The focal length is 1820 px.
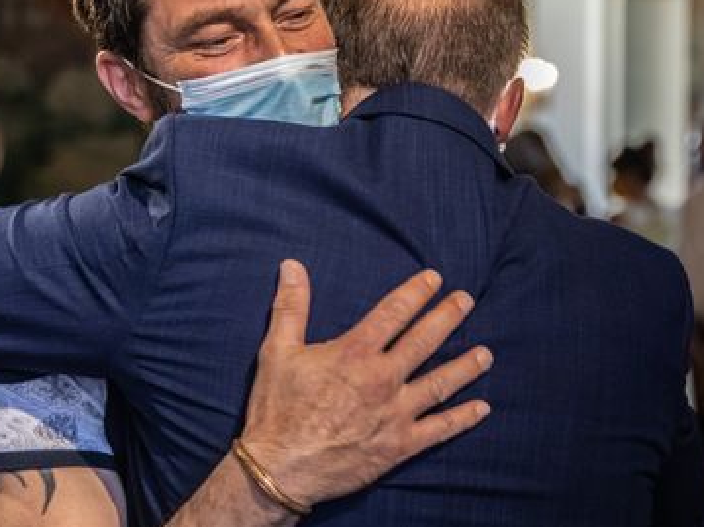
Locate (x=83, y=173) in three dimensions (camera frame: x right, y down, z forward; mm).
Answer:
(-1143, -384, 7690)

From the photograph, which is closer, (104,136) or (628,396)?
(628,396)

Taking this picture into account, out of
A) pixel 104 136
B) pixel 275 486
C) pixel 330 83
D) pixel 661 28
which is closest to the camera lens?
pixel 275 486

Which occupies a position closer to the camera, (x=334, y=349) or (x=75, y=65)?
(x=334, y=349)

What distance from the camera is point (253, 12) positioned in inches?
79.9

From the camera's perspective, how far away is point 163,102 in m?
2.08

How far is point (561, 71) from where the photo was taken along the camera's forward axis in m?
16.2

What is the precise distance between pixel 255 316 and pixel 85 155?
6060 millimetres

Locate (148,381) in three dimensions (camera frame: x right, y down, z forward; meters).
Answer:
(-0.20, 0.11, 1.74)

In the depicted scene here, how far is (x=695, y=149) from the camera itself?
55.5 feet

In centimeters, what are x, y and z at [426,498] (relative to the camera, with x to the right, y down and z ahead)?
(7, 23, 175)

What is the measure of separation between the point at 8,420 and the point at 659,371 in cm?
67

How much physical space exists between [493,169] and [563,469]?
31 centimetres

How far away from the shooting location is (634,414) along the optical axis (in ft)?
6.16

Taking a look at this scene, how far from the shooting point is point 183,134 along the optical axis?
5.71ft

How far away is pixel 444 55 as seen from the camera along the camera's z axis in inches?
73.5

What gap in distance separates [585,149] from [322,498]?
48.8ft

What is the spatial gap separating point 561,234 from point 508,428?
8.1 inches

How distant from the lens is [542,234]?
1818 millimetres

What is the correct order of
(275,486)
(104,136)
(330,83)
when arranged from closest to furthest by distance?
(275,486), (330,83), (104,136)

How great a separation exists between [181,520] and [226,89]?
53 cm

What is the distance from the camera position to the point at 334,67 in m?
2.03
